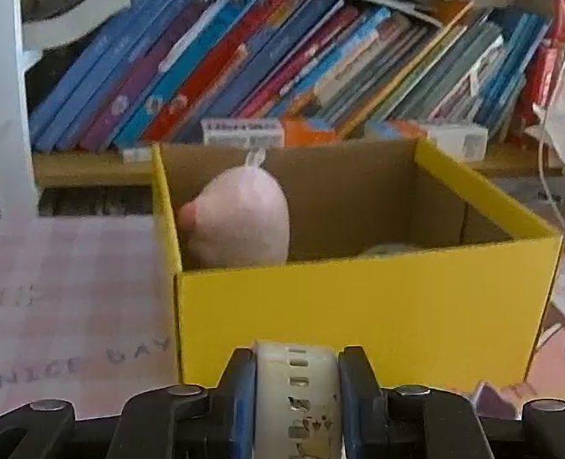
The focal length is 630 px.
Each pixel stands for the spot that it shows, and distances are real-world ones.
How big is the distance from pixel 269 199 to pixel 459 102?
40.1 centimetres

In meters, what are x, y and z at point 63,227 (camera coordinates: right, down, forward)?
(-0.222, -0.001, 0.607)

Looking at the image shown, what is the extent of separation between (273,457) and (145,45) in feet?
2.032

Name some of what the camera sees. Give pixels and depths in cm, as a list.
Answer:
- yellow box (362, 312): 33.9 cm
- pink plush toy (238, 218): 43.7 cm
- watch (296, 438): 11.4 cm

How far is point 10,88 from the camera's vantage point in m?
0.567

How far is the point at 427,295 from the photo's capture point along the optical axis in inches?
13.61

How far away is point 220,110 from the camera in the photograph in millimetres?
701

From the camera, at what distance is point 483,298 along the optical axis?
1.180 feet

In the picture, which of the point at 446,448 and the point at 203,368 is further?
the point at 203,368

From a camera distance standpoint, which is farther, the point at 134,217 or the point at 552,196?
the point at 552,196

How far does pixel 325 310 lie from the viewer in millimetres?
333

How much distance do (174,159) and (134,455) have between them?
1.400 feet

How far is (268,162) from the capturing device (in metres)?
0.513

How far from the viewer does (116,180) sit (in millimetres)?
648

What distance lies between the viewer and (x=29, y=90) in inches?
26.46

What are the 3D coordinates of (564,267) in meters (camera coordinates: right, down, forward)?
(0.277, 0.039, 0.571)

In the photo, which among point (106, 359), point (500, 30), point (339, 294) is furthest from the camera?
point (500, 30)

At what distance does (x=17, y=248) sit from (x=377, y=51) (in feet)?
1.492
